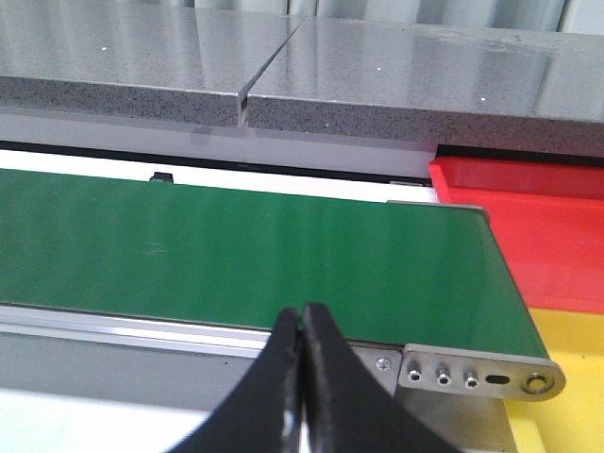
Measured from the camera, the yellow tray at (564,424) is 0.28 m away.
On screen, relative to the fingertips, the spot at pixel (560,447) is lower.
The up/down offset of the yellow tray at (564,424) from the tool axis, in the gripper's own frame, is 0.15 m down.
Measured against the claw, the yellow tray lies right.
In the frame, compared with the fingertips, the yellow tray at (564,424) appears lower.
